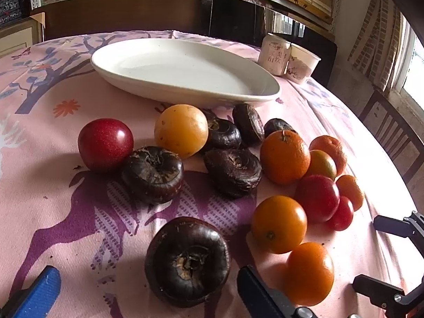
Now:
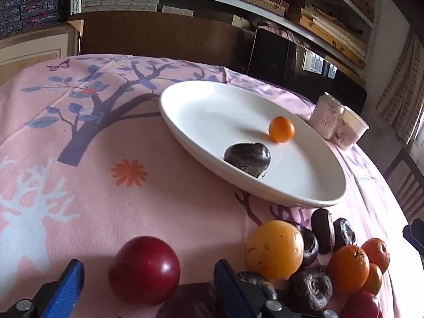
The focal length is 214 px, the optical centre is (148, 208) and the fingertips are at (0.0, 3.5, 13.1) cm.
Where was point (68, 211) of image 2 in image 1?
[18, 140]
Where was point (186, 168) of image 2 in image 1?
[114, 97]
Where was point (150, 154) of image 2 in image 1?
[84, 94]
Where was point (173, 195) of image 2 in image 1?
[98, 115]
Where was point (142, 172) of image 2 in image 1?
[76, 105]
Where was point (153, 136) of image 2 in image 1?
[90, 83]
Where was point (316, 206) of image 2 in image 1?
[236, 102]
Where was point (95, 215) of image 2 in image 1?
[37, 137]
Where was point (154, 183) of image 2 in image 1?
[84, 110]
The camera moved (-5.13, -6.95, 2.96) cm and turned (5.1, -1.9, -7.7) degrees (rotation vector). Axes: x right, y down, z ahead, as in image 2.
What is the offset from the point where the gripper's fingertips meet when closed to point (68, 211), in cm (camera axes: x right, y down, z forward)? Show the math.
Same point in image 1: (18, 140)
Lens distortion: too large to triangulate
Depth ≈ 15.7 cm
Right of the camera ≈ -6.2 cm
Down from the camera ≈ 0.3 cm
From the fingertips = (right, down, depth) − fingertips = (-6.2, 0.3, 15.7) − (0.0, 3.5, 13.1) = (-6.2, -3.2, 2.6) cm
Would closing now pinch that exact spot? no
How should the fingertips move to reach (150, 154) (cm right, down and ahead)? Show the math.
Same point in image 1: (84, 94)
Lens distortion: too large to triangulate
Depth ≈ 20.4 cm
Right of the camera = (x − centre x) × depth / focal length = (150 − 148) × 20.4 / 214 = 0.2 cm
Down from the camera = (y − centre y) × depth / focal length = (154 − 208) × 20.4 / 214 = -5.1 cm
From the fingertips = (right, down, depth) − fingertips = (0.2, -5.1, 20.4) − (0.0, 3.5, 13.1) = (0.2, -8.6, 7.3) cm
Would closing now pinch that exact spot? no
